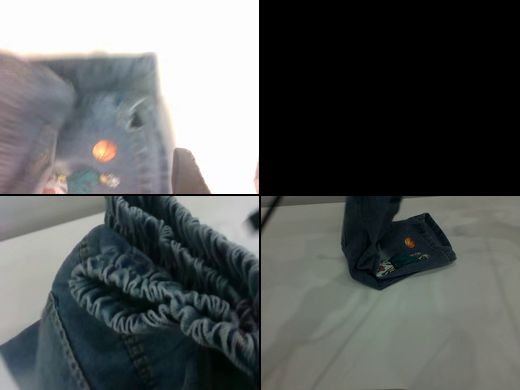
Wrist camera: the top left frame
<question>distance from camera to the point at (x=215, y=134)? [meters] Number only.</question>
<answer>0.264</answer>
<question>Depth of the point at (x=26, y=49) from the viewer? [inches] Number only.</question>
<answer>14.6</answer>
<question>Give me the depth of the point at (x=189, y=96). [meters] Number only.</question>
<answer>0.275</answer>
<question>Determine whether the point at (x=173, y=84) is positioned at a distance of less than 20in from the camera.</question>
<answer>yes</answer>
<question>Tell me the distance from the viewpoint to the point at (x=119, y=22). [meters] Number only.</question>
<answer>0.302</answer>
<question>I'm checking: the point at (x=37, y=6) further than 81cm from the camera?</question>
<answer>no</answer>
